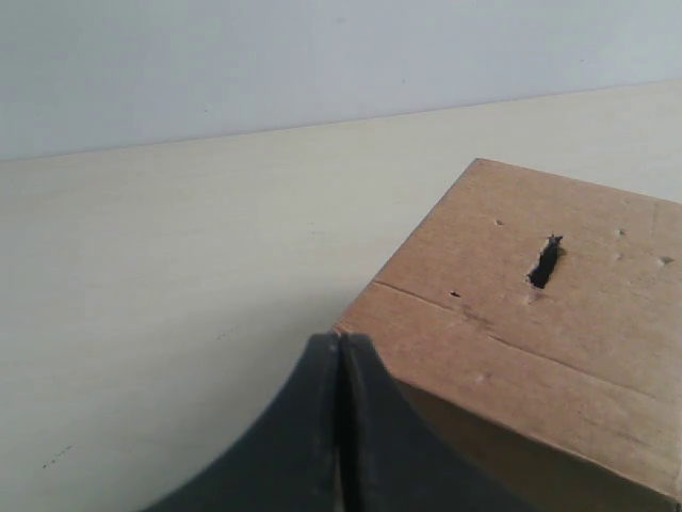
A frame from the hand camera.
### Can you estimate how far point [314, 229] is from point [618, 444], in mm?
338 millimeters

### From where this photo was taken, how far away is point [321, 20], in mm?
598 millimeters

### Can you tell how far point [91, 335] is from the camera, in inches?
14.8 inches

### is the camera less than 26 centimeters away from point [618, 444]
yes

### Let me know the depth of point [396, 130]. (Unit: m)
0.633 meters

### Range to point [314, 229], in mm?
465 millimeters

